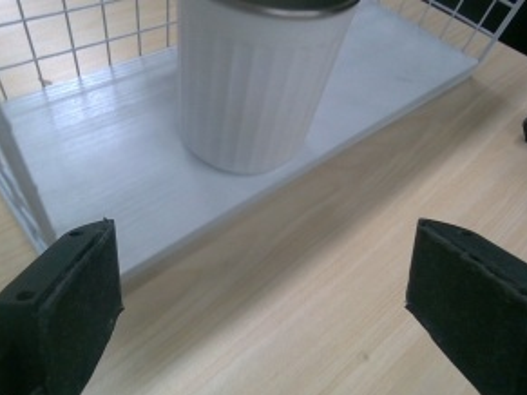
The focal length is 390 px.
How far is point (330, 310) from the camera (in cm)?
20.9
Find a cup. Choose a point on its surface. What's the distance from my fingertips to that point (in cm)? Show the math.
Where the fingertips would meet: at (258, 243), depth ≈ 11.4 cm
Cup: at (252, 82), depth ≈ 17.9 cm
Ahead = object depth − fingertip depth = 17.9 − 11.4 = 6.5 cm
Right of the fingertips ≈ 0.3 cm
Down from the fingertips ≈ -6.9 cm
Distance = √(ahead² + right² + down²) = √(6.5² + 0.3² + (-6.9)²) = 9.5 cm
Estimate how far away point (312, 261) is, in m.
0.226
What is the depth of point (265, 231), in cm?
23.5
